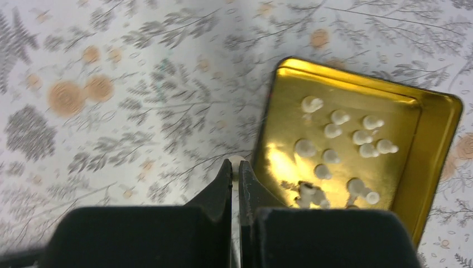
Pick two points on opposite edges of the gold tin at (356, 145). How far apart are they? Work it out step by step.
Physical size ≈ 17.3 cm
Endpoints: (264, 118), (440, 171)
Size in the image = √((440 - 264)² + (171 - 118)²) = 184 px
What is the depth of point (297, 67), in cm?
25.0
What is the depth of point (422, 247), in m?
0.280
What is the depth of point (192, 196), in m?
0.278
